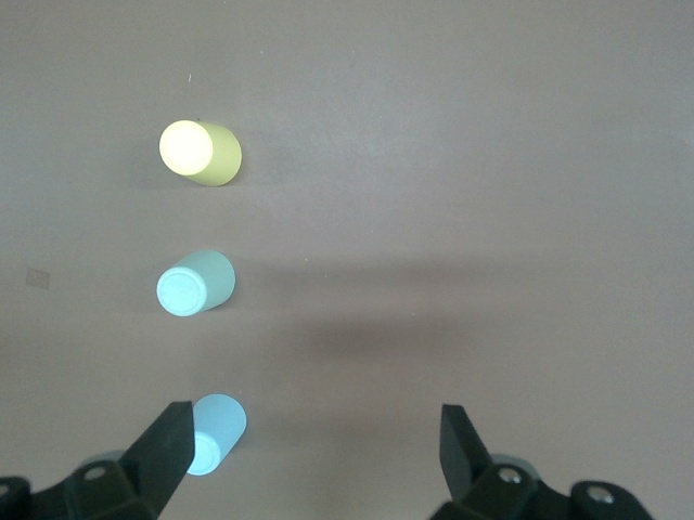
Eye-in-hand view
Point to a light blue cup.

(x=217, y=429)

